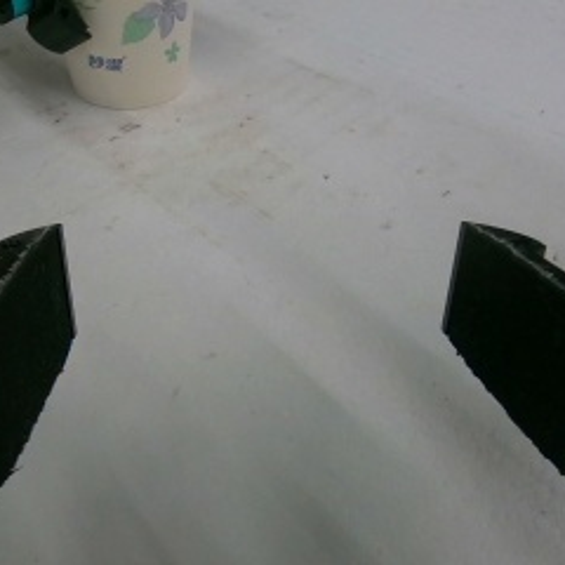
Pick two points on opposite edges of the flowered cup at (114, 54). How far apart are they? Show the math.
Physical size ≈ 5.0 cm
Opposite edges: (69, 54), (189, 54)
Size in pixels = 189 - 69 = 120 px
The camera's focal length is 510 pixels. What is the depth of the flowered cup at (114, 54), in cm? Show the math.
Depth = focal length * physical size / size in pixels = 510 * 5.0 / 120 = 21.2 cm
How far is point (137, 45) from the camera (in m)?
0.203
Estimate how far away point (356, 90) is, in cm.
24.0
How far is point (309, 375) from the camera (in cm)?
13.7
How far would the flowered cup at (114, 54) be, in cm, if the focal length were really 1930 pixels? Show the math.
Depth = focal length * physical size / size in pixels = 1930 * 5.0 / 120 = 80.4 cm
